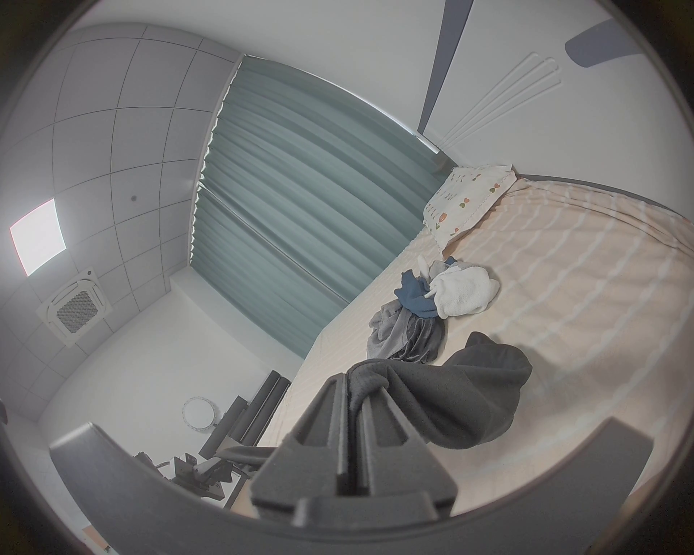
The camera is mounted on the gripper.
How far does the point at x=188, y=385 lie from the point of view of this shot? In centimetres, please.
196.1 centimetres
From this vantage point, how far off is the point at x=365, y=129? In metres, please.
1.282 metres
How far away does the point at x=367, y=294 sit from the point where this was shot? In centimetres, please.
144.9 centimetres
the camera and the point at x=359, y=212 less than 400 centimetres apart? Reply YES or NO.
YES
